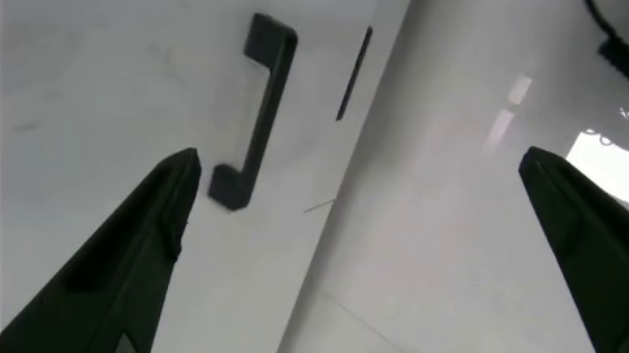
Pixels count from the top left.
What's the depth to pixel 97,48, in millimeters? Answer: 226 millimeters
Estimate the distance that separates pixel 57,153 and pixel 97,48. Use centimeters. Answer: 6.0 centimeters
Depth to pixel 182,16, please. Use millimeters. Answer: 252 millimeters
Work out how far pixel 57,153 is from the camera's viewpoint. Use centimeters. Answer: 23.8 centimeters
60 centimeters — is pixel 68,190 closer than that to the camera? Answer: yep
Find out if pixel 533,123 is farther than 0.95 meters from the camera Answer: nope
